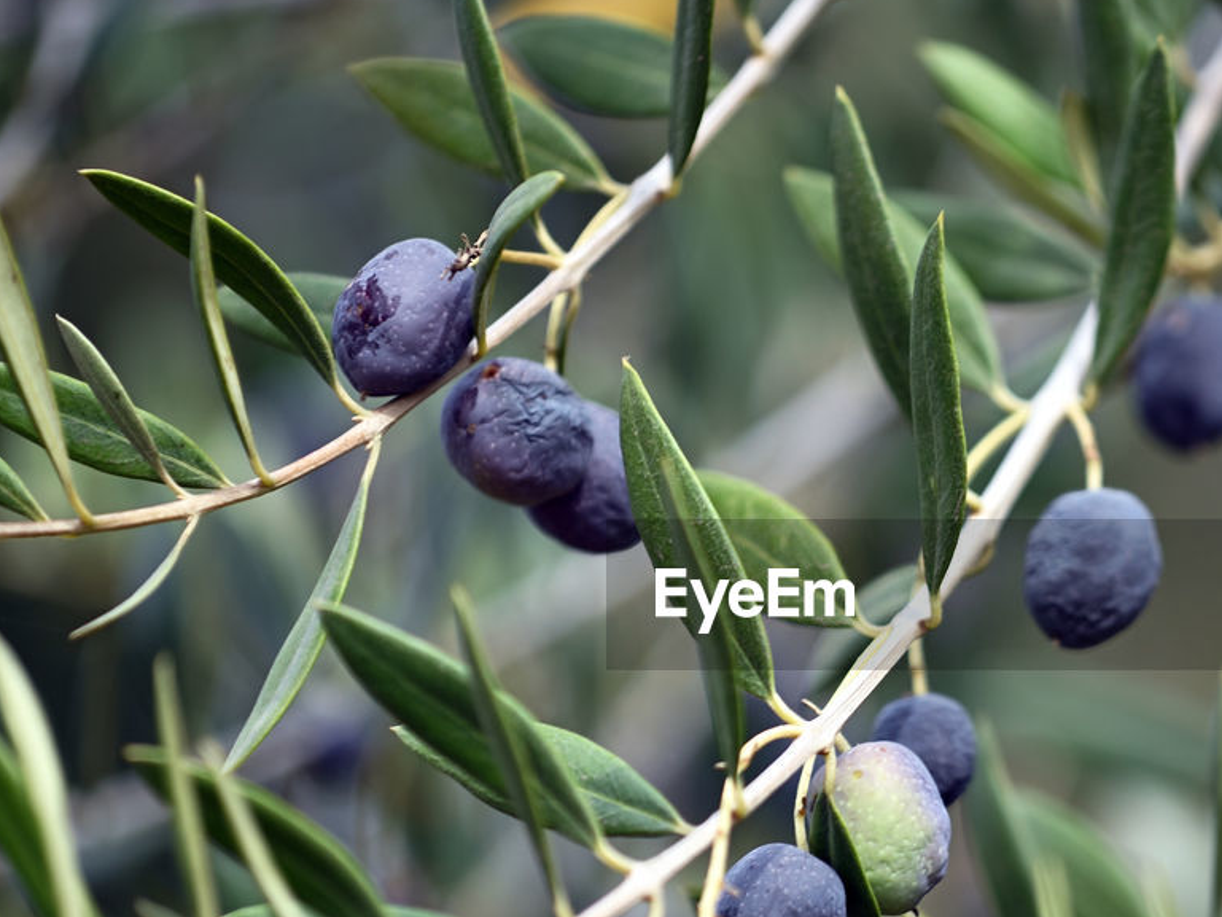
Quick question, how long is the green unripe olive located at column 891, row 822 (mm)? 18 millimeters
Estimate the green unripe olive located at column 891, row 822's real width, not how big it looks in the image. I need it in mm. 11 millimeters
Tell me how far into the scene the green unripe olive located at column 891, row 822 sits, measured from the camera. I need it in mm. 263 millimeters
What distance separates the narrow green leaf located at column 46, row 823 from the green unripe olive located at column 891, row 822 (mm)? 85 millimeters
What is the distance between the camera and the narrow green leaf located at column 46, row 823 (mm)? 223 millimeters
